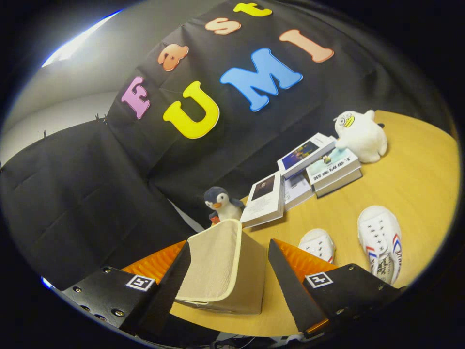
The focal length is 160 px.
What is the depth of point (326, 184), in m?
0.410
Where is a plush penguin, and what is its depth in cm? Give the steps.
Position in the image: (227, 206)
Edge pixels: (205, 204), (241, 202)
Span in the image = sqrt((241 - 205)**2 + (204 - 202)**2) = 36 px
Physical span ~ 14.9 cm
Depth = focal length * physical span / span in the image = 160 * 14.9 / 36 = 66.2 cm
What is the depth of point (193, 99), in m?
0.788
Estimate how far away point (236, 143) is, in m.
0.865
